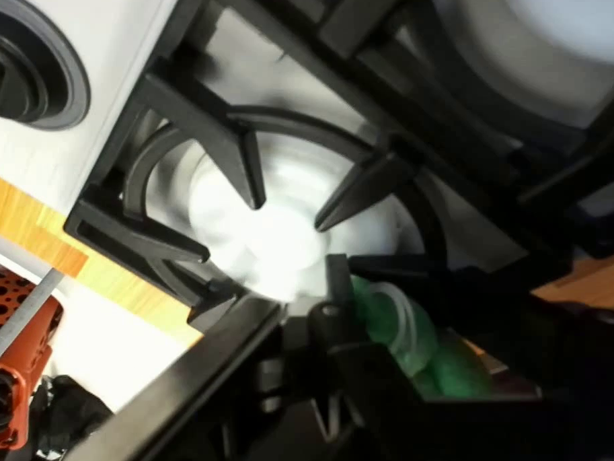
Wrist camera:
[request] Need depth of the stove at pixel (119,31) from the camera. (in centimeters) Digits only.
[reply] 14.4
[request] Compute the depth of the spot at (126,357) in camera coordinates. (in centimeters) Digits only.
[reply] 172.5
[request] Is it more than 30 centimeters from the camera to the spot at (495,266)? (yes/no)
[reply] No
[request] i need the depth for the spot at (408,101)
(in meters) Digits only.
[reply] 0.125
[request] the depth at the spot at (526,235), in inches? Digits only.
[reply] 5.5
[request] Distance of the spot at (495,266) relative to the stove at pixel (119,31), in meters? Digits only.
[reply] 0.137
